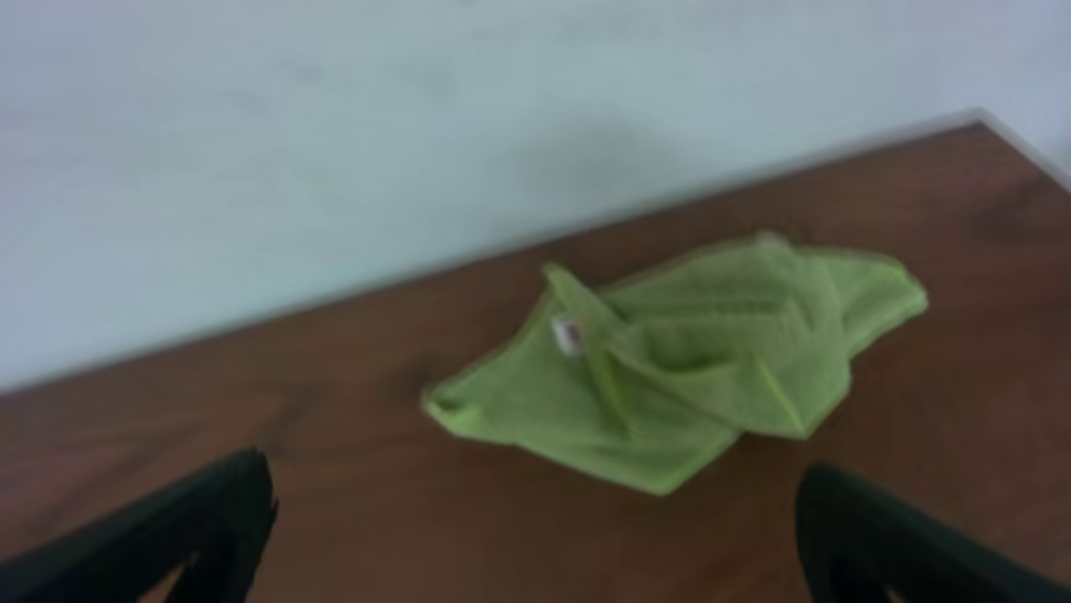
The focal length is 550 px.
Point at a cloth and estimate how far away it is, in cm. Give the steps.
Location: (675, 360)
Edge pixels: (424, 405), (873, 341)
Span in the image = √((873 - 424)² + (405 - 341)²) = 454 px
Actual span ≈ 25.6 cm
Distance = focal length × actual span / span in the image = 550 × 25.6 / 454 = 31.0 cm
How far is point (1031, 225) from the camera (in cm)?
33.9
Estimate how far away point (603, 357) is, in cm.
28.6
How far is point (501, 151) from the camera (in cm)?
33.0
